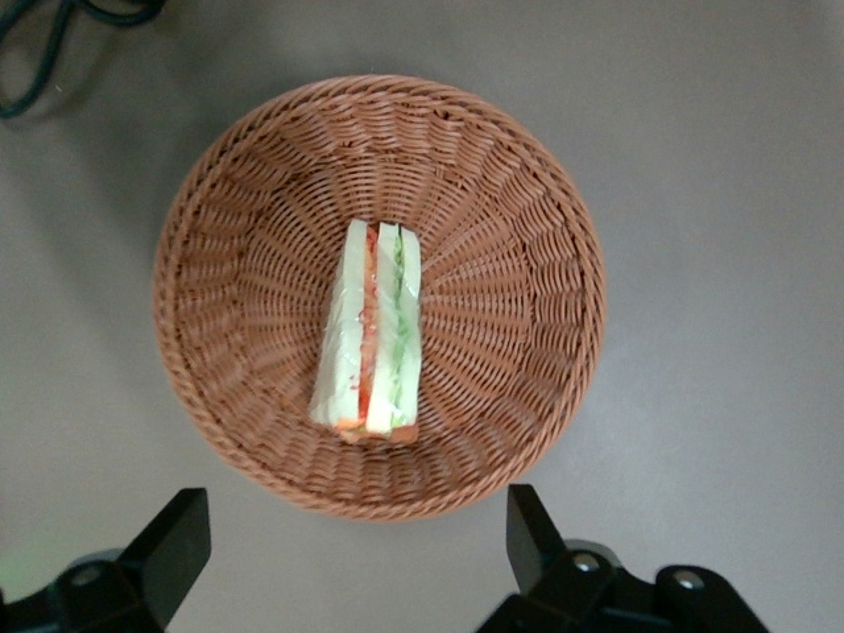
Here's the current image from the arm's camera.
How wide does the basket measure?
A: 11.1 cm
B: 6.9 cm
C: 28.8 cm
D: 17.9 cm
C

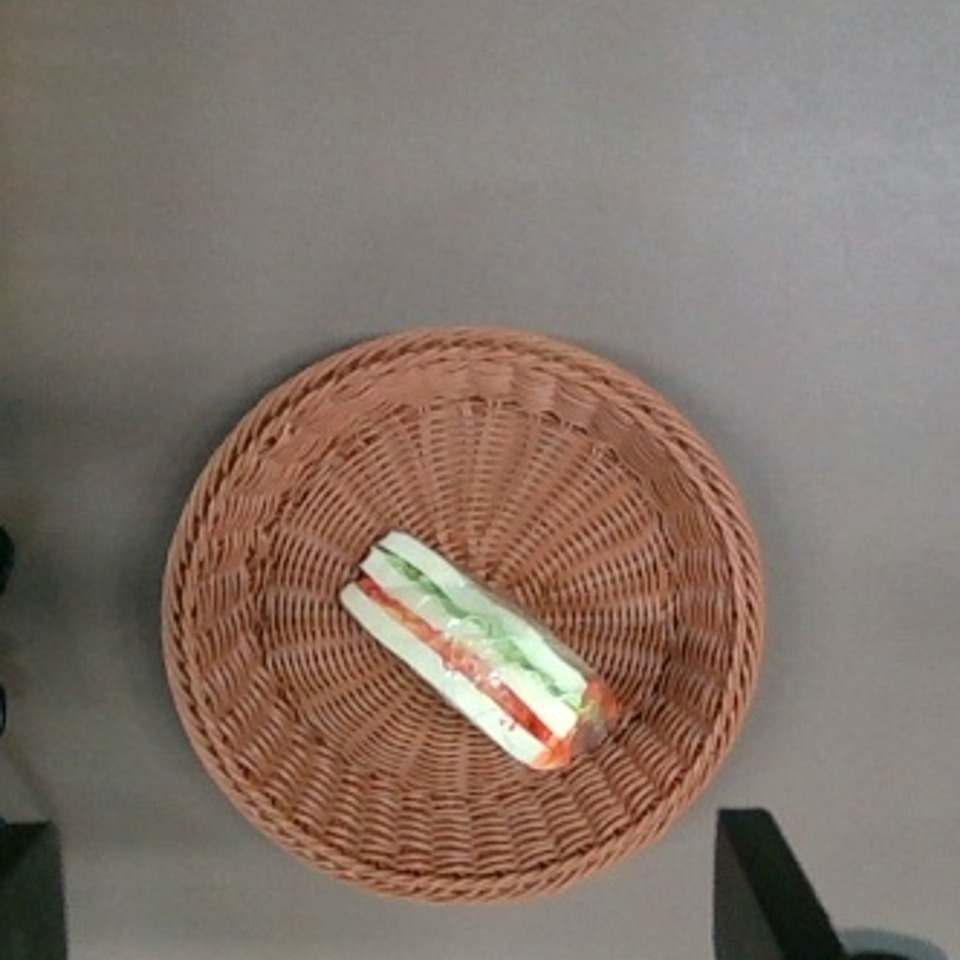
How wide does the sandwich measure?
A: 5.0 cm
B: 3.1 cm
A

